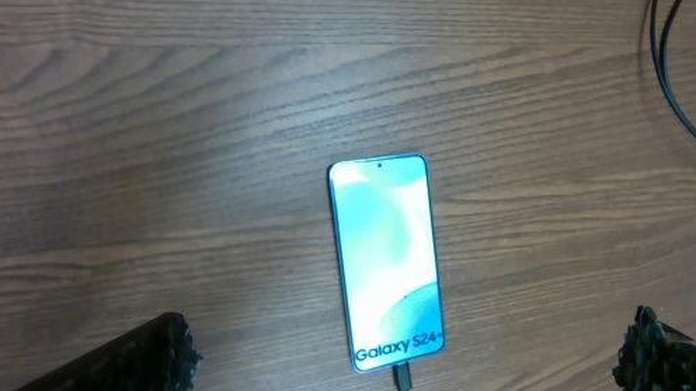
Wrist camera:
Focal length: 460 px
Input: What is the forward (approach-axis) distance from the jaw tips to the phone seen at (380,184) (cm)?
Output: 23.1 cm.
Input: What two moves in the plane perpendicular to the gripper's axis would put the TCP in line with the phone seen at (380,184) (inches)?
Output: Left by 1.0 in / down by 3.2 in.
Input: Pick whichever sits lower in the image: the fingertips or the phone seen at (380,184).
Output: The fingertips.
